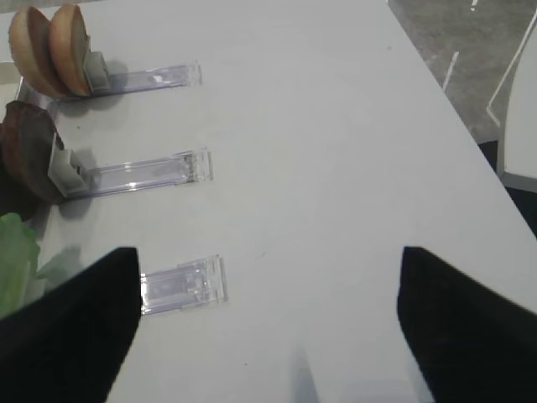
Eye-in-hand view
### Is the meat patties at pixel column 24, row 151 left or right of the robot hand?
Left.

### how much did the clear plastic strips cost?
i can't tell what they cost from a photo.

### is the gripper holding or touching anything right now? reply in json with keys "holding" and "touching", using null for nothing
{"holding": null, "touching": null}

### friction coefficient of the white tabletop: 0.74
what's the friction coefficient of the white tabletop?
it's 0.74

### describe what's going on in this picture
a white tabletop has three clear plastic strips on its left side, with round tan and dark brown discs and something leafy green near the left edge. two dark gripper fingers reach in from the bottom corners, and most of the table is empty. a bit of grey floor with white lines shows at the top right.

